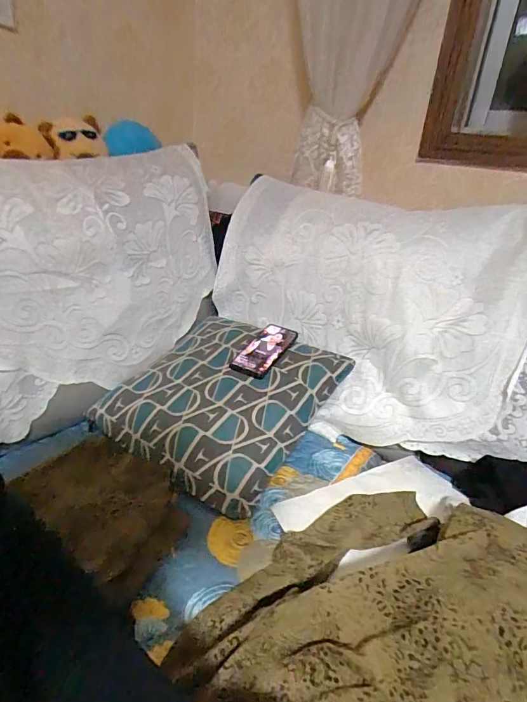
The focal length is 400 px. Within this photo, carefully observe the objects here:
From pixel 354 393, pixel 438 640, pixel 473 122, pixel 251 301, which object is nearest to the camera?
pixel 438 640

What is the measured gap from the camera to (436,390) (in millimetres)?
762

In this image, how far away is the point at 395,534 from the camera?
61.9cm

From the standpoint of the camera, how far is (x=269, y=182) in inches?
40.47

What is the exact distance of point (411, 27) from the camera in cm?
92.8

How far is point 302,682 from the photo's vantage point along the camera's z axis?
0.399m

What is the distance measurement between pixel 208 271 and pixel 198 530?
62.2cm

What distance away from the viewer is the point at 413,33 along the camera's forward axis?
3.140 ft

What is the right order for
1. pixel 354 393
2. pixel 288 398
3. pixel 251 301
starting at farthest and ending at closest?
pixel 251 301, pixel 354 393, pixel 288 398

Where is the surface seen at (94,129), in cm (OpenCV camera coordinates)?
(-40.2, -52.6, 96.0)

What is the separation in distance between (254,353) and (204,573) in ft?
1.291

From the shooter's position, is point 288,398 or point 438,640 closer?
point 438,640

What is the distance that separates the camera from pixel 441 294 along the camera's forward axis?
0.772 meters

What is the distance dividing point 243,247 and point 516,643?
834mm

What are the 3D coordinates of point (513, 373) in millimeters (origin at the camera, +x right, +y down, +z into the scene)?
(437, 39, 705)

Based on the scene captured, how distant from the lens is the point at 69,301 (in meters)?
0.756

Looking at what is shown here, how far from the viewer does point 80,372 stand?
783 mm

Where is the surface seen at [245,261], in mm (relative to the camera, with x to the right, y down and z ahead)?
(-43, -214, 960)

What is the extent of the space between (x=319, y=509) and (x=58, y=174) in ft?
2.643

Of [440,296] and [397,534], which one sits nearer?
[397,534]

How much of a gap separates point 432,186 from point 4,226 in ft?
3.148

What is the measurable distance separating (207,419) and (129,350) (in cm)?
28.8

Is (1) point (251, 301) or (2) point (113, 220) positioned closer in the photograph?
(2) point (113, 220)
